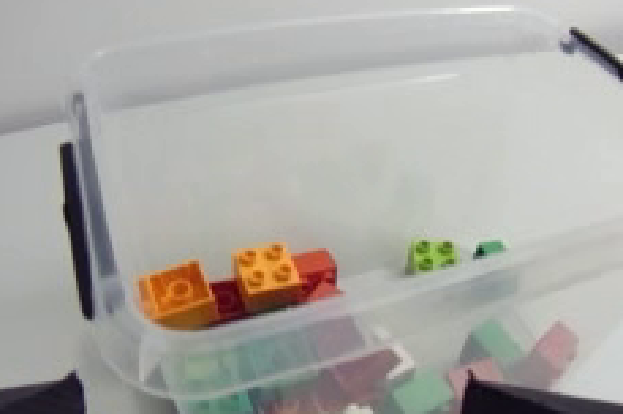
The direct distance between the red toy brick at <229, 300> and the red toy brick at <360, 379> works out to 6 in.
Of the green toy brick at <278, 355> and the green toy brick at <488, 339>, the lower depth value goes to the green toy brick at <278, 355>.
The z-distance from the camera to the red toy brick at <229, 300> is 14 in.
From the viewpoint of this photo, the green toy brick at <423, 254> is 16 in away.
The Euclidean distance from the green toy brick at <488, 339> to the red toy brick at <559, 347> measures 3 in.
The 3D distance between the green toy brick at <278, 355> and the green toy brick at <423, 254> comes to 10 in.
